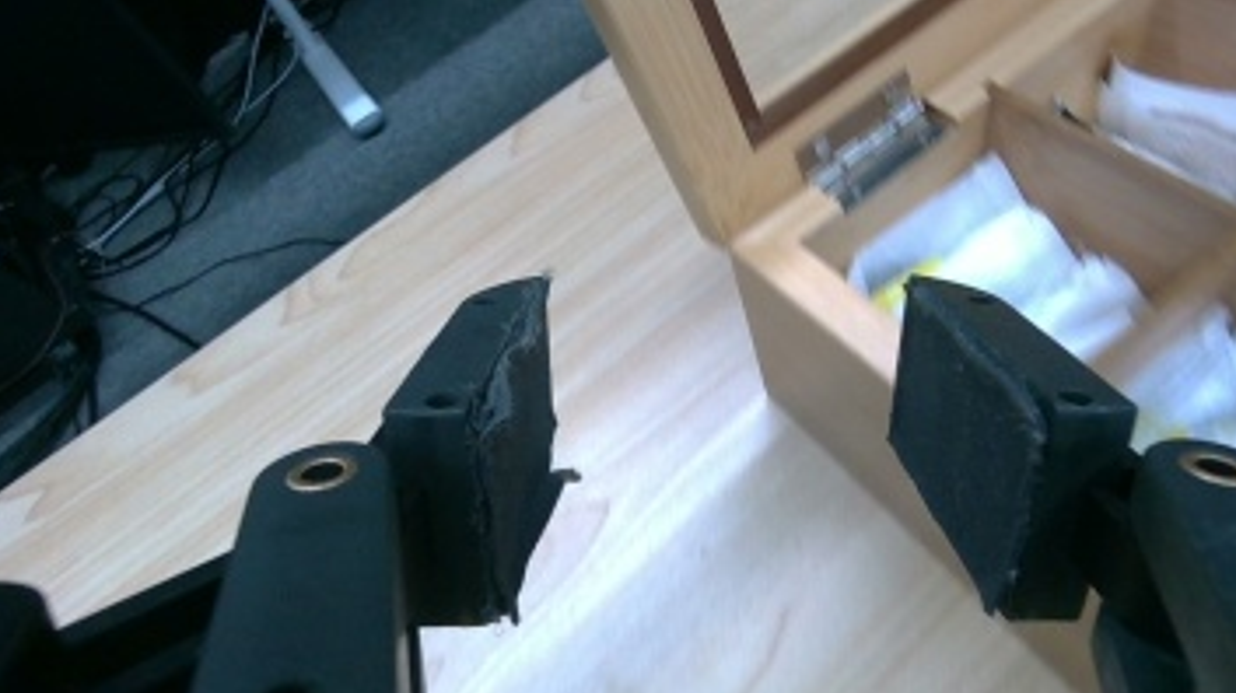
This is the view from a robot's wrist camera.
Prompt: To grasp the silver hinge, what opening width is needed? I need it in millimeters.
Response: Approximately 18 millimetres

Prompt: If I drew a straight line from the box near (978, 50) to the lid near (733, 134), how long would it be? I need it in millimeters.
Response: Approximately 77 millimetres

